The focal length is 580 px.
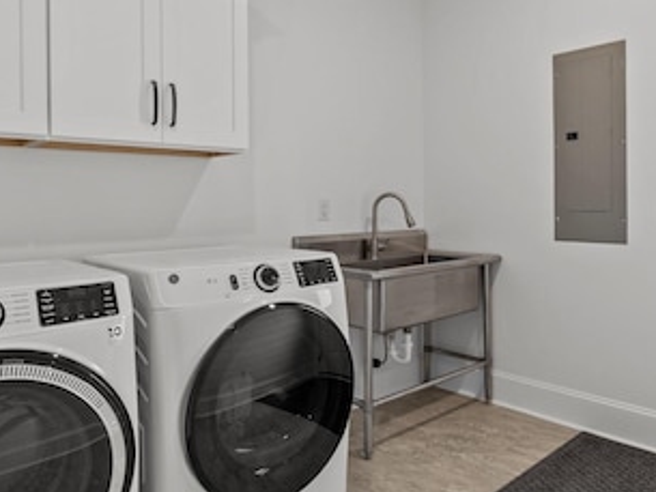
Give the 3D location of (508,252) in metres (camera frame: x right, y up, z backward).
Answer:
(0.96, -0.02, -3.01)

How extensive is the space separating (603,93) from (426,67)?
3.65 feet

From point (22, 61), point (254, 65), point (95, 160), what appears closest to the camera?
point (22, 61)

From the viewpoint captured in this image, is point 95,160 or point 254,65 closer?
point 95,160

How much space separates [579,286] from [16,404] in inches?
91.0

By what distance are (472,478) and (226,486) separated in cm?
110

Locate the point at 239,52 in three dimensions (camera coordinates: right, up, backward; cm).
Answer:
(-33, 75, -220)

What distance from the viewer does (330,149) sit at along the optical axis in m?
2.94

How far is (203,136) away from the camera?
214 centimetres

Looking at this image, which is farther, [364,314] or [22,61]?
[364,314]

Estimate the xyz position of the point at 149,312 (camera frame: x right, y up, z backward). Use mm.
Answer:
(-469, -169, -1620)

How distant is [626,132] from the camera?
248 centimetres

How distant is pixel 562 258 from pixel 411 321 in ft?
2.68

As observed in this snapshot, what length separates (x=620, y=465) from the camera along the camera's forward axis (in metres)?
2.39

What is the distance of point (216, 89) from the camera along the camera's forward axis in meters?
2.16

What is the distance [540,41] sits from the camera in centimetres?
275

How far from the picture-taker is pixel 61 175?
2137mm

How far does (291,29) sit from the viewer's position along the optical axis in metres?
2.74

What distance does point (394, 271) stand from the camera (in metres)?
2.57

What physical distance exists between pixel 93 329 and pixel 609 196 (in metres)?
2.18

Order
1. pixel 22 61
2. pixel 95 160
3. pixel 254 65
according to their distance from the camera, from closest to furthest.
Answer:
1. pixel 22 61
2. pixel 95 160
3. pixel 254 65

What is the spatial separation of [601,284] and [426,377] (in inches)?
45.6
